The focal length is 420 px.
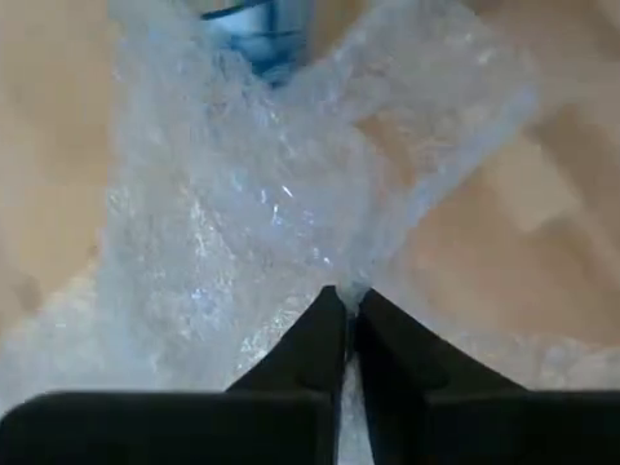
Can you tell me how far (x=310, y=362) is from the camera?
6.5 cm

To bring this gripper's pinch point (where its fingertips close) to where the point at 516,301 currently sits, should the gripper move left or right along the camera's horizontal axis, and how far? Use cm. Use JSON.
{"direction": "right", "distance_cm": 9.1}

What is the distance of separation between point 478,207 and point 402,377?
0.171 m

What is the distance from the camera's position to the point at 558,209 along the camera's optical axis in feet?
0.696

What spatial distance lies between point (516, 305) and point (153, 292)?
18.9 centimetres

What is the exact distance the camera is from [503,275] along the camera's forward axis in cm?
21.0

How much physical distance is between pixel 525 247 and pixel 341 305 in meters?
0.158

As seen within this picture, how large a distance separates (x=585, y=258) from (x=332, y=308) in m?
0.179

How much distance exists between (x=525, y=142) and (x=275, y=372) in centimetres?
20.9

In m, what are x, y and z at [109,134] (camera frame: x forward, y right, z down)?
(0.244, -0.117, -0.057)

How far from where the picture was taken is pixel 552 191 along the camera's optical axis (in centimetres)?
21.4

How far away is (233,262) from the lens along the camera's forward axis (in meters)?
0.226

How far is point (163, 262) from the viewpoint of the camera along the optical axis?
229mm

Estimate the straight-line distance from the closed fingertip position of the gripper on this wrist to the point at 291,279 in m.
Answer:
0.114

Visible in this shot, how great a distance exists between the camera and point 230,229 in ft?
0.753

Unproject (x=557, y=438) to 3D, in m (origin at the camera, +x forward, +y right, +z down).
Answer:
(0.035, 0.021, 0.017)

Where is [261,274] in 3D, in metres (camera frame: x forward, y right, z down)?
(0.223, -0.026, 0.022)

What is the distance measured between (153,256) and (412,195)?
14.5cm

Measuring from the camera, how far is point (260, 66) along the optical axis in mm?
241

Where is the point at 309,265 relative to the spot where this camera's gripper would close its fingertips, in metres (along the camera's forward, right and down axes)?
(0.113, -0.012, -0.002)

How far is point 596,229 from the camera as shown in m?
0.209

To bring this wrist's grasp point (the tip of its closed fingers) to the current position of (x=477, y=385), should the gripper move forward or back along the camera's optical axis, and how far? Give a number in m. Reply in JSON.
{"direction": "back", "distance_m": 0.051}
